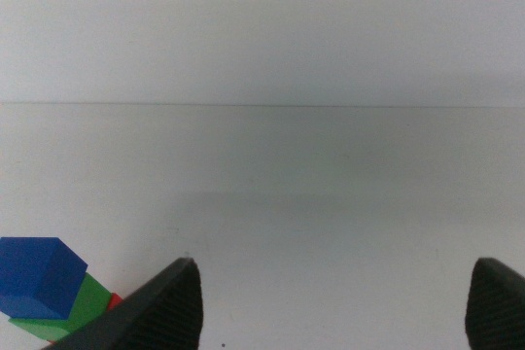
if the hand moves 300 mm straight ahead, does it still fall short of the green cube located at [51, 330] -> Nope
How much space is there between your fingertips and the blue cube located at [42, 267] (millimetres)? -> 317
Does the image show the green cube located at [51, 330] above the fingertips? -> Nope
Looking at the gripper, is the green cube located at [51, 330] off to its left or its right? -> left
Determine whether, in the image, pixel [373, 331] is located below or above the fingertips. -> Below
